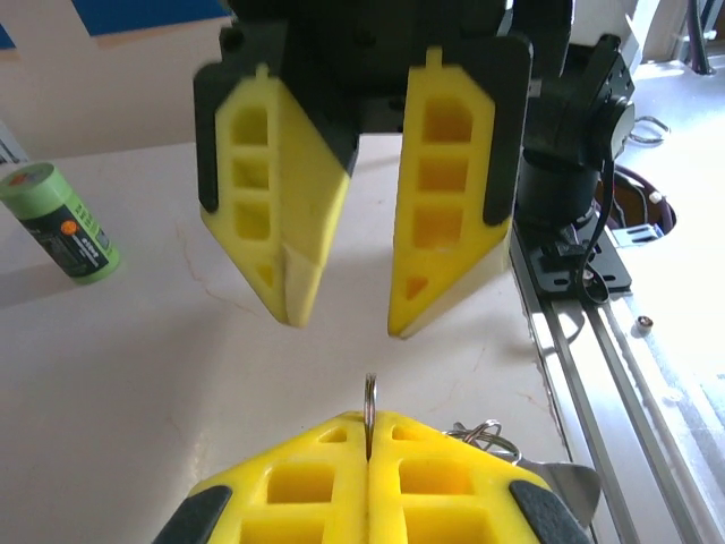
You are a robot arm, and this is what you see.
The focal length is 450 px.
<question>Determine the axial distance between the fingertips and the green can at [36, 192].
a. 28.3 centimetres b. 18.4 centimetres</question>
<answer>a</answer>
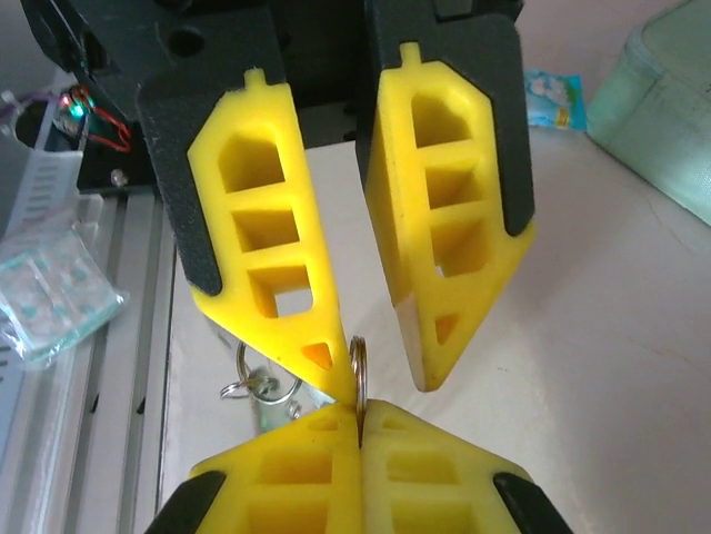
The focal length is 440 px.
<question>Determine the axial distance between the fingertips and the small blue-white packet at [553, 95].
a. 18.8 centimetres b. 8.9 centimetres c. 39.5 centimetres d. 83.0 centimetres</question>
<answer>c</answer>
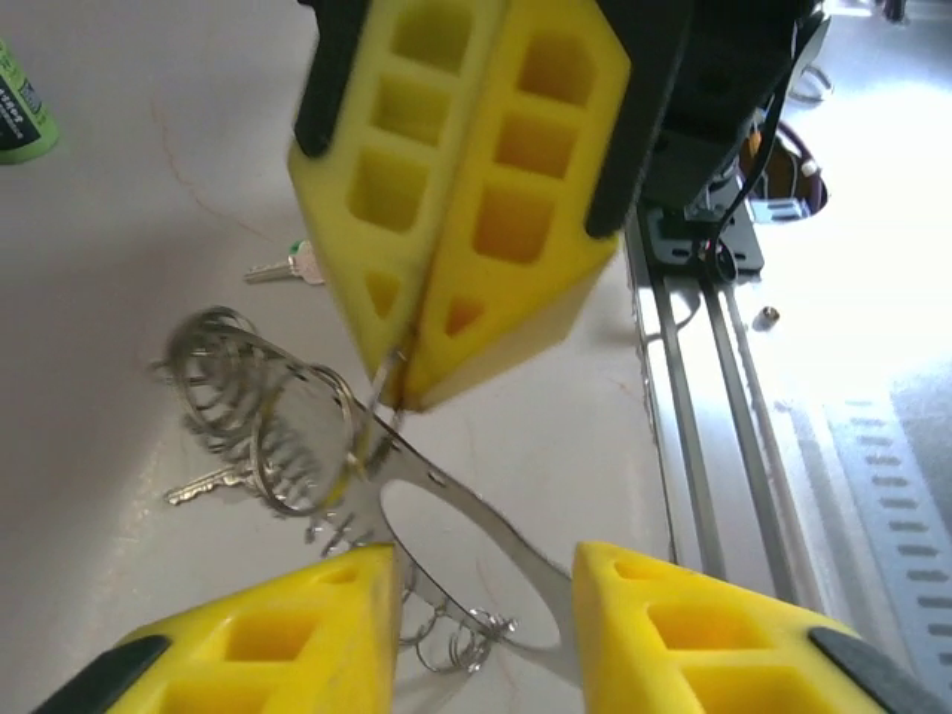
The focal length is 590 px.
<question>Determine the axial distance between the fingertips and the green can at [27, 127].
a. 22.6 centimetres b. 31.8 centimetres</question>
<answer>b</answer>
